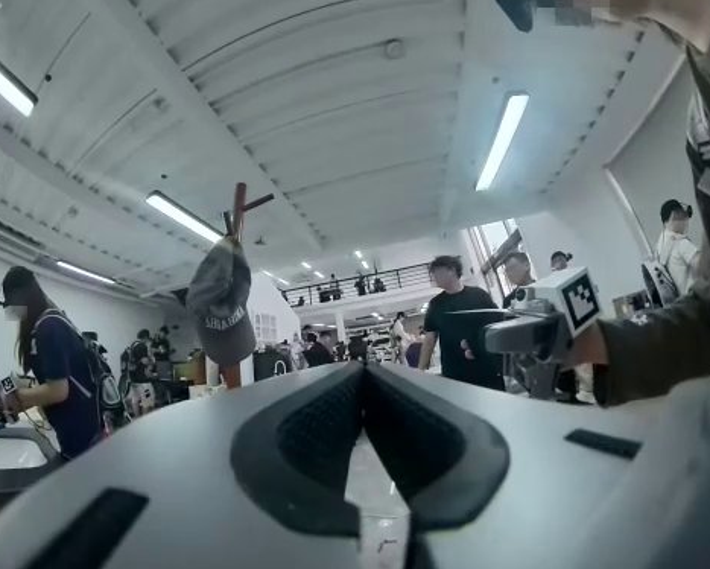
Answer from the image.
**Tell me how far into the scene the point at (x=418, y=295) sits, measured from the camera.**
4.44 metres

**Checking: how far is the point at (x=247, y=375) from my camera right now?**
3.33 metres

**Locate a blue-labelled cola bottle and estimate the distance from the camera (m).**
not in the image

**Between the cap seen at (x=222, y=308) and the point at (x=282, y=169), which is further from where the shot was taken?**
the point at (x=282, y=169)

